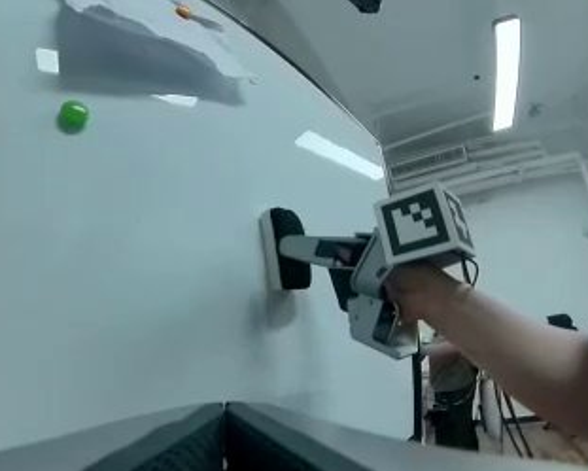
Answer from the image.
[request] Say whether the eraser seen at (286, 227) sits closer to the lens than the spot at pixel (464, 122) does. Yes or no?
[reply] Yes
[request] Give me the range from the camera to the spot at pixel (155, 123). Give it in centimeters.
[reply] 29.5 cm
